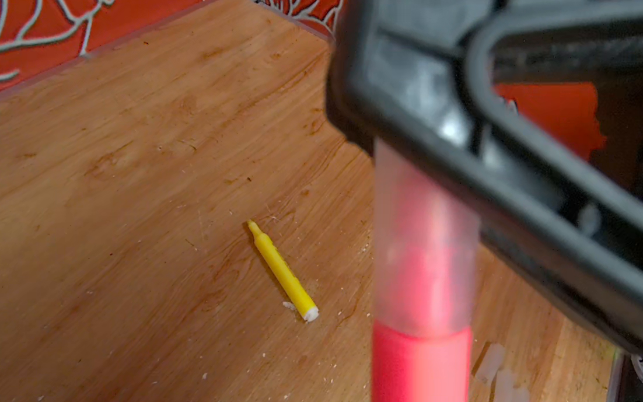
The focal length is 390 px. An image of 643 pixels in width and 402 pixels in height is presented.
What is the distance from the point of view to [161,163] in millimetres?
482

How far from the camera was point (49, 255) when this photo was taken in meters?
0.406

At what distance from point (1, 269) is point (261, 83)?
338 millimetres

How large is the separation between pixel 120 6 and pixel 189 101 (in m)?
0.192

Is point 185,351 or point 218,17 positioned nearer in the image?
point 185,351

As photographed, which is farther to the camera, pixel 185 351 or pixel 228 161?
pixel 228 161

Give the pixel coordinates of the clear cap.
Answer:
(423, 250)

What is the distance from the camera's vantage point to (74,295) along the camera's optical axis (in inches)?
14.99

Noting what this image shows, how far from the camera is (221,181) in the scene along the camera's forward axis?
1.539 ft

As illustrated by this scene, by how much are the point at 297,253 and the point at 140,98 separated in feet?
0.939

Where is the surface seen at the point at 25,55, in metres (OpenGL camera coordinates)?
(-0.343, 0.156, -0.575)

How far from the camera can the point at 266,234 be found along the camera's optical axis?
1.399 feet

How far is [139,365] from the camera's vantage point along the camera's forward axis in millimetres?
342

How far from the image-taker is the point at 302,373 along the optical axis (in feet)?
1.098

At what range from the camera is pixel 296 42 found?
2.147 feet

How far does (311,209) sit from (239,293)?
0.388 ft

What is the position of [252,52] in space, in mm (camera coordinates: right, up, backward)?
(-92, 196, -627)

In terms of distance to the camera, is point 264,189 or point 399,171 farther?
point 264,189
